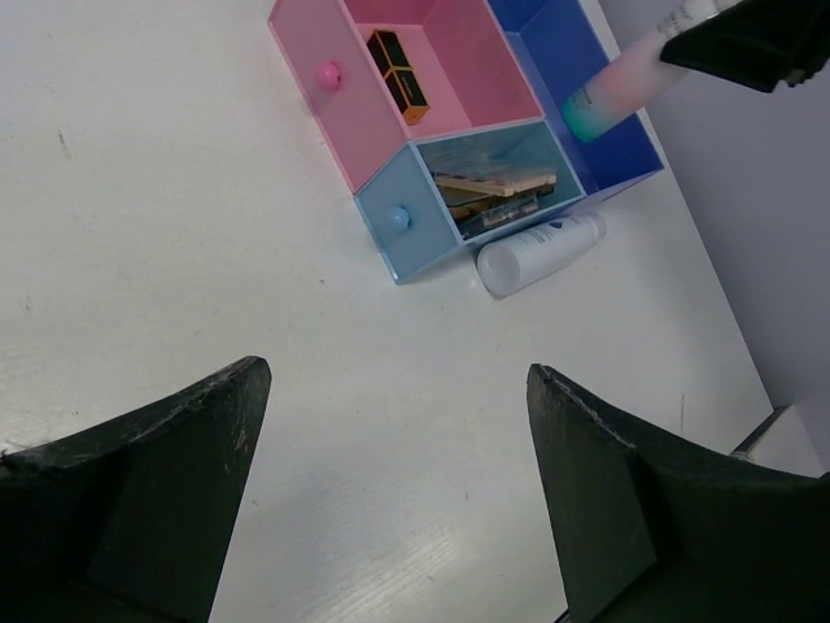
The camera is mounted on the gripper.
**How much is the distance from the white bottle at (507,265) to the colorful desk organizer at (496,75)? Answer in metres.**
0.17m.

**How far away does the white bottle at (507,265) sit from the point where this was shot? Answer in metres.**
0.41m.

